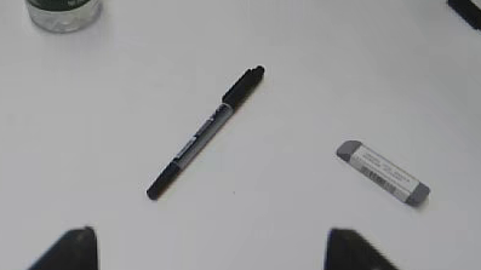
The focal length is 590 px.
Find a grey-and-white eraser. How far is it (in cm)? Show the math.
Pixel: (383, 172)
Edges: (342, 145), (423, 199)
Apparent size = √((423 - 342)² + (199 - 145)²) = 97 px
True size ≈ 6.4 cm
Distance from the camera = focal length × true size / apparent size = 590 × 6.4 / 97 = 38.9 cm
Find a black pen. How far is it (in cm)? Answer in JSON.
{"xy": [248, 81], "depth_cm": 45.1}
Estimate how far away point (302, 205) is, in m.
0.397
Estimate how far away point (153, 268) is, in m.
0.364
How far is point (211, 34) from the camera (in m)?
0.492
